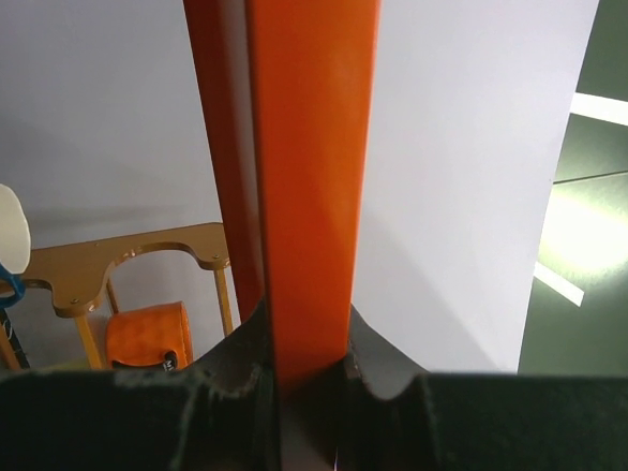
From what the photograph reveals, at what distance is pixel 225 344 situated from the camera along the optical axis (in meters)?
0.09

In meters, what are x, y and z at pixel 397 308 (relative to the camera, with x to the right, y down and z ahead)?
(0.153, 0.134, 0.773)

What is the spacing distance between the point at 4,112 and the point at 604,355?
1.34 metres

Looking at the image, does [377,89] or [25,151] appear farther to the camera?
[377,89]

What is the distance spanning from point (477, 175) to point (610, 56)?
30.4 cm

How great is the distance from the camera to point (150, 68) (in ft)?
1.65

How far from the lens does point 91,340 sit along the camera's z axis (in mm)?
397

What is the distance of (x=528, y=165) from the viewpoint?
2.397ft

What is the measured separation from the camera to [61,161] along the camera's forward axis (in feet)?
1.69

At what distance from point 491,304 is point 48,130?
2.634 ft

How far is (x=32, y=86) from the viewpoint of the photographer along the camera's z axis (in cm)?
47.5

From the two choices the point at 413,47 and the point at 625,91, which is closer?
the point at 413,47

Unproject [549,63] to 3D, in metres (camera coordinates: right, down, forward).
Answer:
(0.375, -0.273, 0.662)

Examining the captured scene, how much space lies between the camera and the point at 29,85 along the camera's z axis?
474 mm

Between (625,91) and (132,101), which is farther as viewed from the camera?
(625,91)

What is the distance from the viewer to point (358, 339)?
91 millimetres

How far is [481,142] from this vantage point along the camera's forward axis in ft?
2.24

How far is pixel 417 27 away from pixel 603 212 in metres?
0.59

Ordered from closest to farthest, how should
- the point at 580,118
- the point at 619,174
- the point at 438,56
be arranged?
the point at 438,56, the point at 580,118, the point at 619,174

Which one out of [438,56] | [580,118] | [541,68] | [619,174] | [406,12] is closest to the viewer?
[406,12]

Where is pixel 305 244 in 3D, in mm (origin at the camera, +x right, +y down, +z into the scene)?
(-1, 1, 64)

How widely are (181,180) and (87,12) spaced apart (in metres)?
0.22
